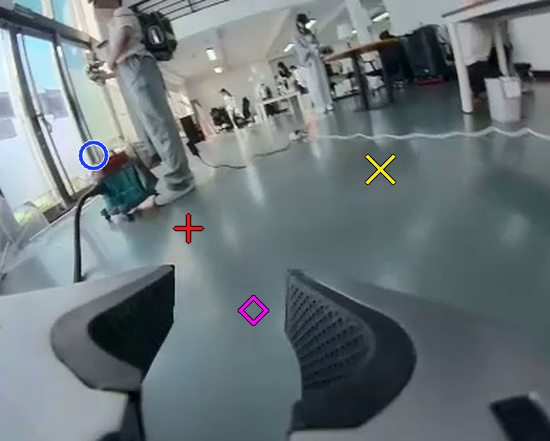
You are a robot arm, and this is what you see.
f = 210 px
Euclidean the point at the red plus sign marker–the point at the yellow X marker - 959 mm
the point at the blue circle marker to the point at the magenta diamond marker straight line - 3212 mm
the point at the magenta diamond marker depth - 539 mm
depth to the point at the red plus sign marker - 992 mm
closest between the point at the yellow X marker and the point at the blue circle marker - the point at the yellow X marker
